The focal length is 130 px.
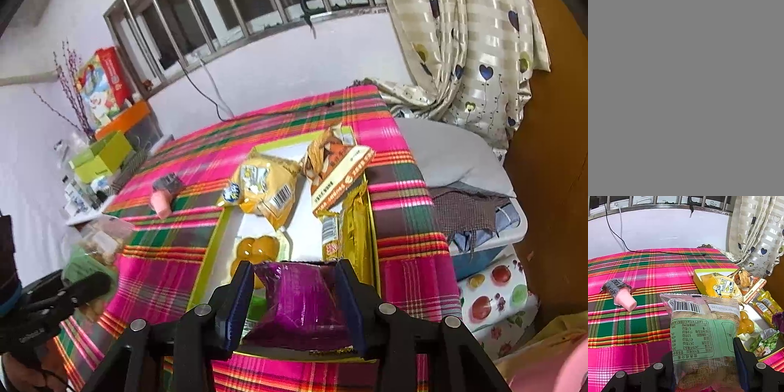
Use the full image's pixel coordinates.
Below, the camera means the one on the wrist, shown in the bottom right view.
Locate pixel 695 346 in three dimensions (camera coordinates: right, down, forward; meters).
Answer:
(0.006, 0.036, 0.085)

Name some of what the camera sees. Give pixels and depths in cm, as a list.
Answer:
- barcode [686,306]: 10.8 cm
- tabletop [602,335]: 21.1 cm

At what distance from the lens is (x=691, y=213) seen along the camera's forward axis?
0.672m

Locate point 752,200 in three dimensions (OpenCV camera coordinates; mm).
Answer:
(359, -585, 563)

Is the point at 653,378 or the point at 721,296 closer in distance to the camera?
the point at 653,378

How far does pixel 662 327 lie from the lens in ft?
0.786

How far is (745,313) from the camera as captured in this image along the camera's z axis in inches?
9.76

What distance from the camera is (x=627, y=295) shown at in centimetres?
26.3

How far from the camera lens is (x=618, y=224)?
60.2 centimetres

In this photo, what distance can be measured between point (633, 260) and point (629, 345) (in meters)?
0.375

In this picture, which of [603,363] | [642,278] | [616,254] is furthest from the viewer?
[616,254]

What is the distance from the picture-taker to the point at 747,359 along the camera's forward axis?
0.074 m

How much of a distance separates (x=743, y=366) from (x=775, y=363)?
7.28 inches

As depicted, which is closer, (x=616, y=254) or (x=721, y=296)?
(x=721, y=296)

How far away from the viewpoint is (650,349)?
20.1 centimetres

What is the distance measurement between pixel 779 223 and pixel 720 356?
3.147 ft

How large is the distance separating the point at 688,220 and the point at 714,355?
780 mm

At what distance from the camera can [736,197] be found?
0.574 metres
